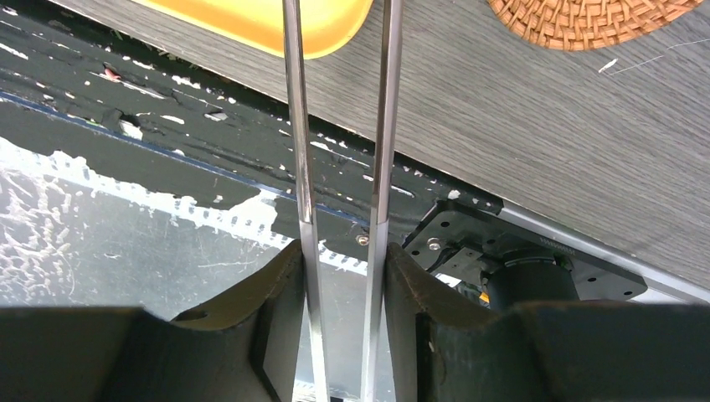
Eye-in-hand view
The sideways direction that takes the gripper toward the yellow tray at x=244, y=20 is left.
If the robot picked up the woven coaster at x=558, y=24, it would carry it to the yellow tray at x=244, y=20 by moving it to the left in the frame.
